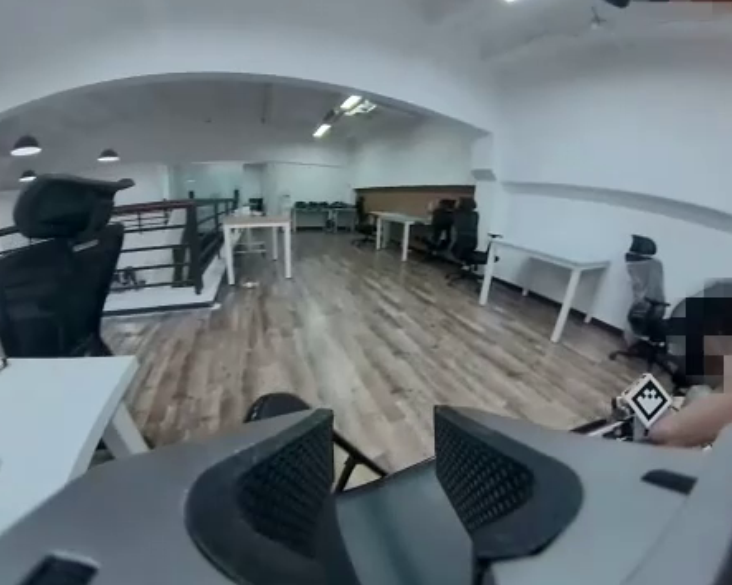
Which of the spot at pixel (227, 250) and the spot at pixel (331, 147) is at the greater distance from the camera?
It's the spot at pixel (331, 147).
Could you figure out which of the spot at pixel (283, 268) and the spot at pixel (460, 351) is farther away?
The farther one is the spot at pixel (283, 268).
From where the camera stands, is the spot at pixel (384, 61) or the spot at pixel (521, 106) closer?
It looks like the spot at pixel (384, 61) is nearer.
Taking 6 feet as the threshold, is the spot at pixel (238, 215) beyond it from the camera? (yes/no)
Yes
